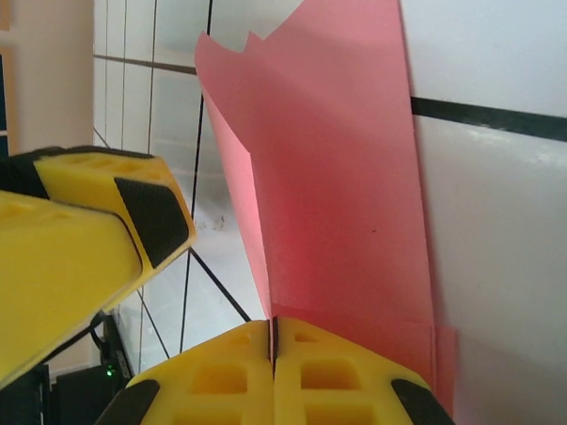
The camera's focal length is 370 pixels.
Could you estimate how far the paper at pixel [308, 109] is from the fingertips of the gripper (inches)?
2.7 in.
